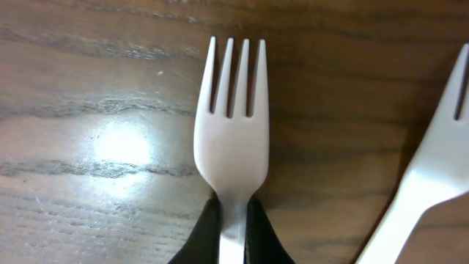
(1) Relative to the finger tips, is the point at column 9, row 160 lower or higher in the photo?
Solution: Higher.
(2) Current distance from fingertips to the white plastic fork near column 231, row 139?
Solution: Roughly 3.3 cm.
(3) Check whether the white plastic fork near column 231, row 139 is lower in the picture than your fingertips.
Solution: No.
